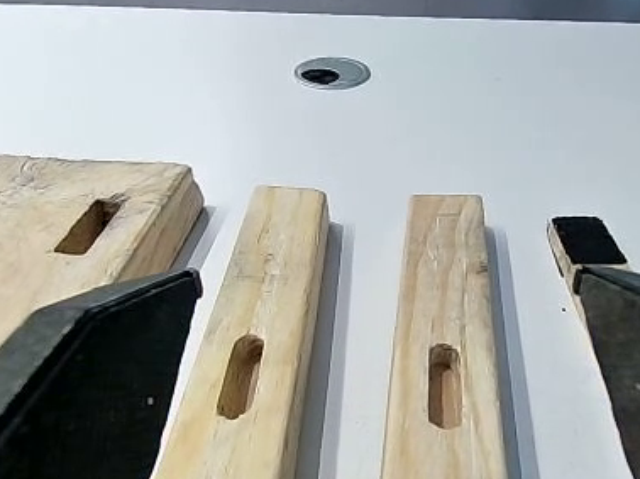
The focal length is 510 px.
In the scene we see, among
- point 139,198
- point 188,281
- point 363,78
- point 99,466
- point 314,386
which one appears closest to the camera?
point 99,466

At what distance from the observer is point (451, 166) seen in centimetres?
29.5

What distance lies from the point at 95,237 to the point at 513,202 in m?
0.20

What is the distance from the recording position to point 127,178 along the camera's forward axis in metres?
0.26

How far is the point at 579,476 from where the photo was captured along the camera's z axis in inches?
6.16

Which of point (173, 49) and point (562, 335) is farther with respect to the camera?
point (173, 49)

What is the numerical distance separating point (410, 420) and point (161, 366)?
0.296 feet

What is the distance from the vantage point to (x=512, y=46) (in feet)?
1.40

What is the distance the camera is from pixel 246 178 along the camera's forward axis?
0.976 ft

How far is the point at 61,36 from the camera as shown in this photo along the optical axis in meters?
0.48

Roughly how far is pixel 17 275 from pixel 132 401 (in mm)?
156

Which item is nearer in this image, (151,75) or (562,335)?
(562,335)

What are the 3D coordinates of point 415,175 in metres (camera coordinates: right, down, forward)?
(0.055, -0.037, 0.291)

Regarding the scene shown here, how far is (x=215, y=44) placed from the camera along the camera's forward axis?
0.45m

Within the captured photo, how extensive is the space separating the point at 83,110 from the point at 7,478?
1.151 ft

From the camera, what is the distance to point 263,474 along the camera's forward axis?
0.480 ft

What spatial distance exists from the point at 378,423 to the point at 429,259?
0.07 m

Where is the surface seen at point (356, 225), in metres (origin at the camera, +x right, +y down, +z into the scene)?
(0.019, -0.007, 0.260)

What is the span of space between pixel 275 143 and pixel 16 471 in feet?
0.92

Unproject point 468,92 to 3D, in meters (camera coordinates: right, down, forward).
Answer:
(0.108, -0.108, 0.367)

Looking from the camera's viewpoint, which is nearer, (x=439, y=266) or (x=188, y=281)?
(x=188, y=281)

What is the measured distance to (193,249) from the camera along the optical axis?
0.25 metres

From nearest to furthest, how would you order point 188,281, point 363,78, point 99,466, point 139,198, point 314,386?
point 99,466 < point 188,281 < point 314,386 < point 139,198 < point 363,78
